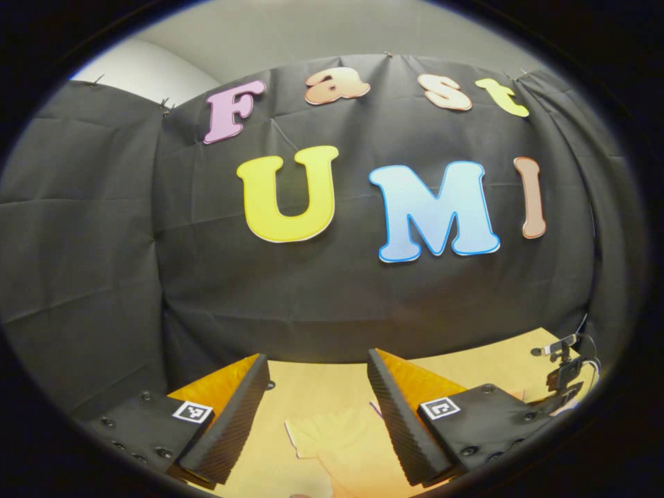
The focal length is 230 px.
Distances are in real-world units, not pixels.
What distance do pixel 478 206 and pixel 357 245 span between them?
1.488 ft

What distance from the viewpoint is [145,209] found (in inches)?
31.42

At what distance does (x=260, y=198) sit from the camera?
0.762m

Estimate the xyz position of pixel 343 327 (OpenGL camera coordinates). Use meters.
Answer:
(0.040, -0.285, -0.668)

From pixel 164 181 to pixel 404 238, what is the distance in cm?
118.6

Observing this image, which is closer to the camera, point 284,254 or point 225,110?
point 284,254

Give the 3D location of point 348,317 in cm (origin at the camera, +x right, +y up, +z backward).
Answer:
(5.4, -24.7, -66.8)

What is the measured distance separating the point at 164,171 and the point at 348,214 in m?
1.051

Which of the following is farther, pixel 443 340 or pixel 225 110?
pixel 225 110

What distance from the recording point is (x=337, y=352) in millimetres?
668

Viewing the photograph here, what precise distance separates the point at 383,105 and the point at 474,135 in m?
0.415

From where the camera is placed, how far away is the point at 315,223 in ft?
2.362

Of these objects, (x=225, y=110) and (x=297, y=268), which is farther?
(x=225, y=110)

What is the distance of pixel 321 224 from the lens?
2.352 ft

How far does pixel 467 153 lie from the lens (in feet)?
2.151

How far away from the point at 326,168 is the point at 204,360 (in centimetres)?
103.5

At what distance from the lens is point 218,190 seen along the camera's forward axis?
798 millimetres

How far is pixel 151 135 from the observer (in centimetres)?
85.1

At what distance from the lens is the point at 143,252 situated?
740 millimetres

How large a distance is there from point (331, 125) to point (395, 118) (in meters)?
0.271

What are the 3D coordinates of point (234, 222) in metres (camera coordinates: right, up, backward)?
(-0.358, 0.114, -0.757)
